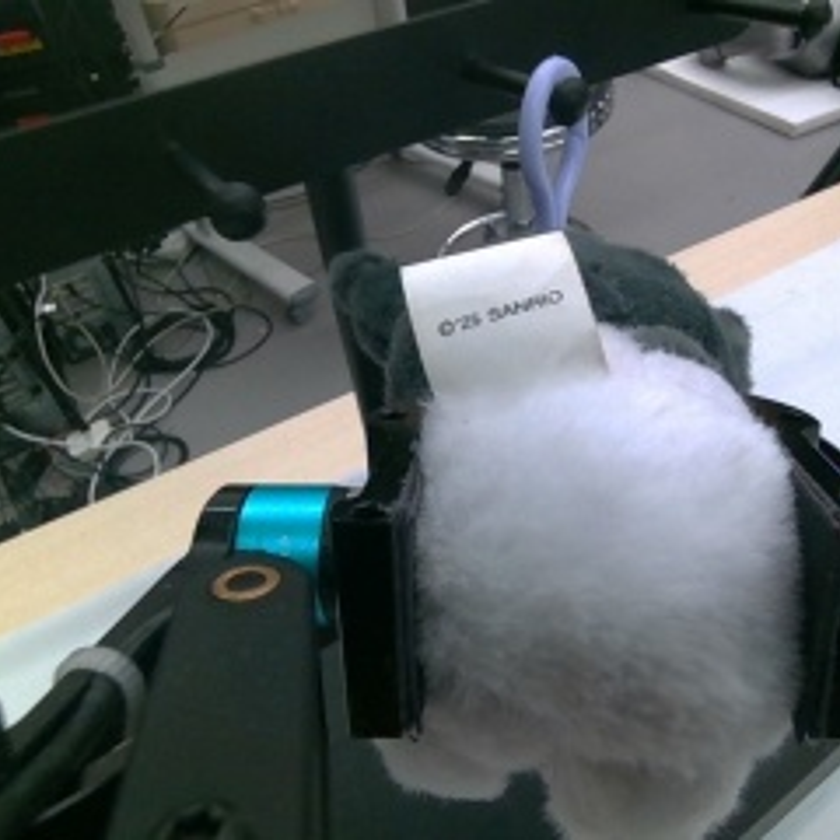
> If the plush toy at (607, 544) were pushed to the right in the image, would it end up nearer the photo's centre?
no
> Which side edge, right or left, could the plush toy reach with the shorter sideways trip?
right
